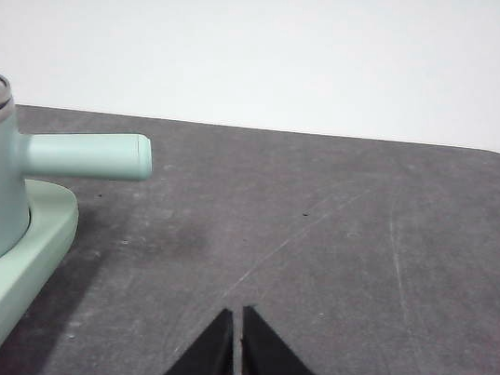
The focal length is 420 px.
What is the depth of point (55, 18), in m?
0.66
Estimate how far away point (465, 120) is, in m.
0.69
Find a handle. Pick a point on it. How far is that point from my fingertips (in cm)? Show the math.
Where the fingertips would meet: at (238, 322), depth ≈ 12.3 cm
Handle: at (107, 155), depth ≈ 26.8 cm
Forward = object depth - fingertip depth = 26.8 - 12.3 = 14.5 cm
Right of the fingertips ≈ -8.3 cm
Down from the fingertips ≈ -7.2 cm
Distance = √(forward² + right² + down²) = √(14.5² + (-8.3)² + (-7.2)²) = 18.2 cm
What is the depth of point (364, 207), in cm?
50.1
